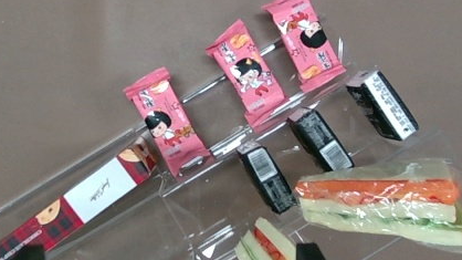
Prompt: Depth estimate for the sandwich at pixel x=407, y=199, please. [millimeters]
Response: 347

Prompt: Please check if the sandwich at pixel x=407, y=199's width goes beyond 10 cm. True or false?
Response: False

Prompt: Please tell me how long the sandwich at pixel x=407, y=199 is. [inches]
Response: 5.6

